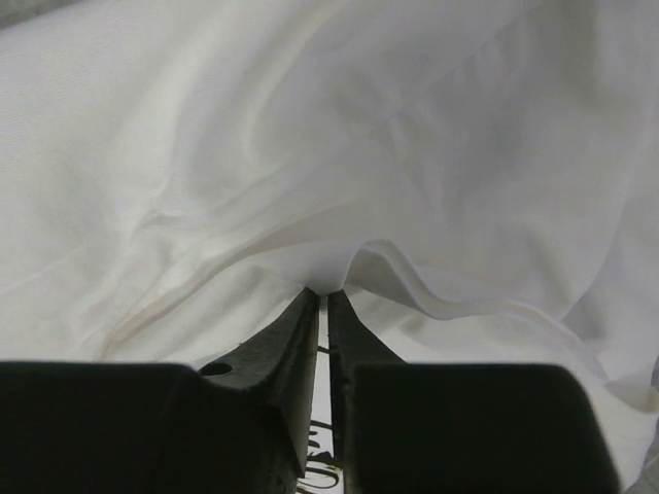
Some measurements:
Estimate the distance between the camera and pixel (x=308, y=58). From the lens, pixel (x=308, y=58) is about 4.5 inches away.
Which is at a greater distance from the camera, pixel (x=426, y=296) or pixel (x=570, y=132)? Of the two, pixel (x=426, y=296) and pixel (x=570, y=132), the farther is pixel (x=426, y=296).
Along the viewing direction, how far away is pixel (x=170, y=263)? From the look of it, pixel (x=170, y=263) is 5.7 inches from the camera.
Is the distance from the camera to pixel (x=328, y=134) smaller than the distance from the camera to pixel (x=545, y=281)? Yep
